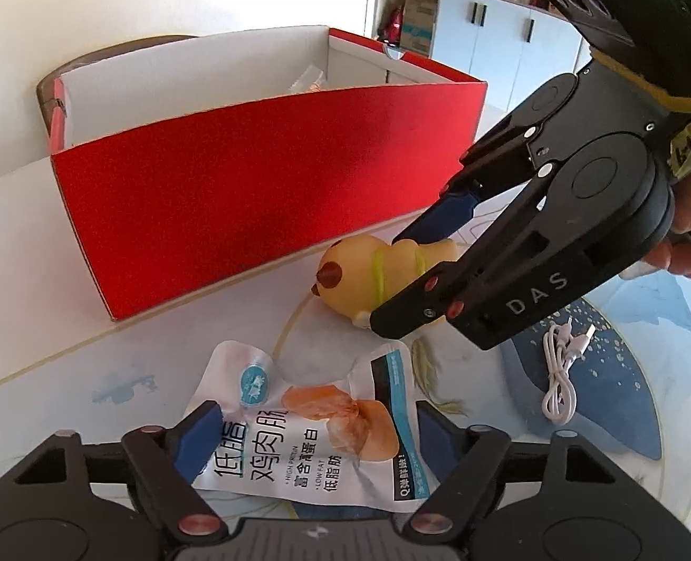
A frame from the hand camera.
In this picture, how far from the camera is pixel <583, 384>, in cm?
18.7 centimeters
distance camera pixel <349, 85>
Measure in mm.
351 millimeters
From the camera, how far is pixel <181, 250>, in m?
0.197 meters
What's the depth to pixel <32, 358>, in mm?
160 millimeters
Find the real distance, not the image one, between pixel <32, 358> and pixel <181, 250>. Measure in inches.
4.3 inches
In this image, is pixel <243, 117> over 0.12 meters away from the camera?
Yes
